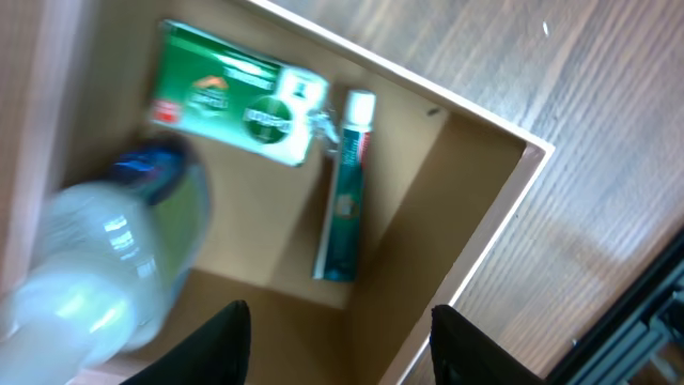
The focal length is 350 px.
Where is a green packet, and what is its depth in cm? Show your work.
Position in the image: (238, 97)
Endpoints: (159, 69), (310, 120)
Size in the image = sqrt((310 - 159)**2 + (120 - 69)**2) = 159 px
Actual size ~ 8.5 cm
Distance = focal length * actual size / size in the image = 350 * 8.5 / 159 = 18.7 cm
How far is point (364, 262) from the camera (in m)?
0.28
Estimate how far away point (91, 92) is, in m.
0.14
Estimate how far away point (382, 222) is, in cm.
26.6
